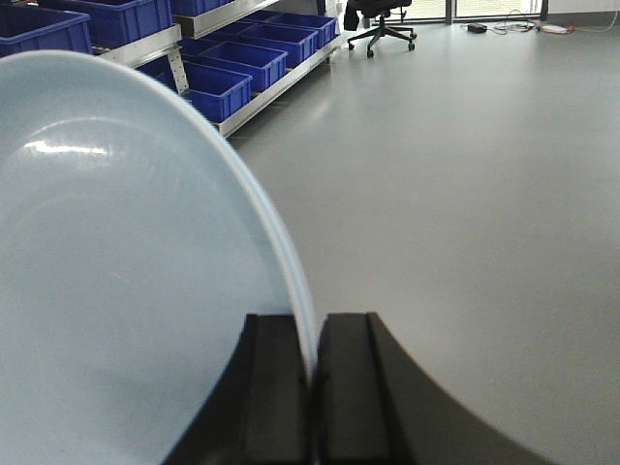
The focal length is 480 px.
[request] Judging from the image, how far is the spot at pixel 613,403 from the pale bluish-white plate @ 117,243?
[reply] 1.324 m.
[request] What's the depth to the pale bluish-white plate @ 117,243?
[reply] 0.155 m.
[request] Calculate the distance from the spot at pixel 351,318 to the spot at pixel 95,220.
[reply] 0.092 m.
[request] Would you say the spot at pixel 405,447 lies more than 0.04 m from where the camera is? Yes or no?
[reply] Yes.
